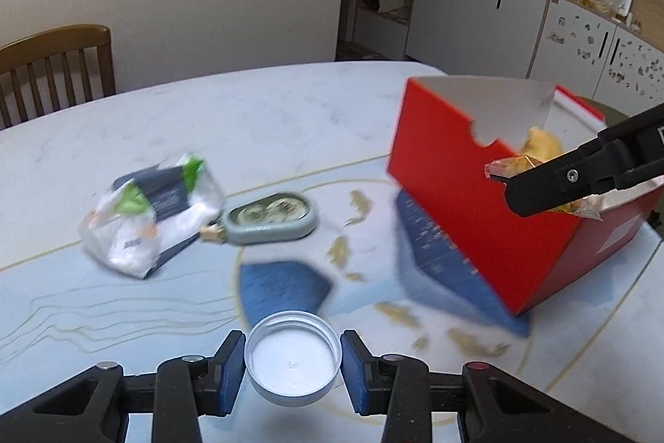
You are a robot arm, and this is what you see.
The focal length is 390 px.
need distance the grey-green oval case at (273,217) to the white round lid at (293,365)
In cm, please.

18.3 cm.

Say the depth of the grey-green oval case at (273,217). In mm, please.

318 mm.

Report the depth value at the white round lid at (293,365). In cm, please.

15.0 cm.

